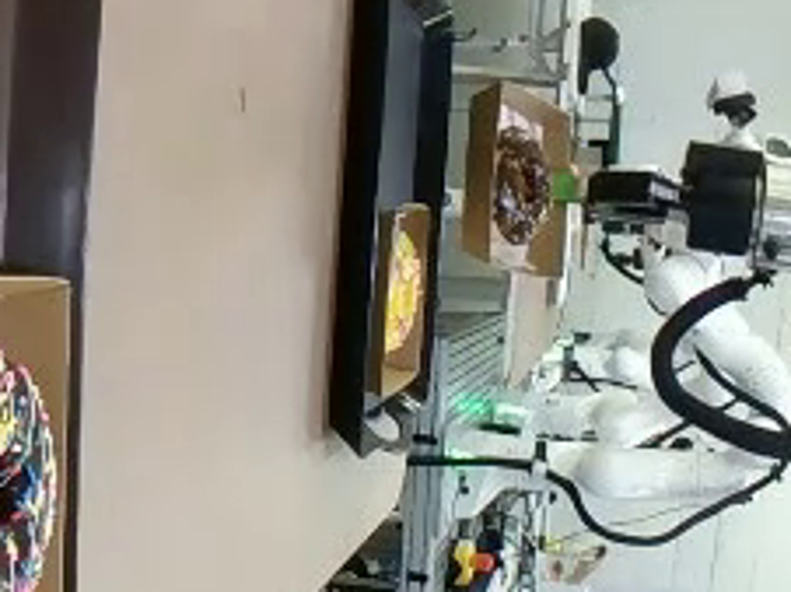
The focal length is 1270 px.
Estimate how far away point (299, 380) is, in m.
0.85
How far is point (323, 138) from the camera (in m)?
0.85
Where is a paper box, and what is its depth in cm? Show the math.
Location: (393, 366)
Edges: (394, 395), (408, 203)
Size in pixels = √((408 − 394)² + (395 − 203)²) = 193 px
True size ≈ 16.3 cm
Distance = focal length × true size ÷ size in pixels = 1270 × 16.3 ÷ 193 = 107.3 cm
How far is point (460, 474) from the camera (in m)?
2.68
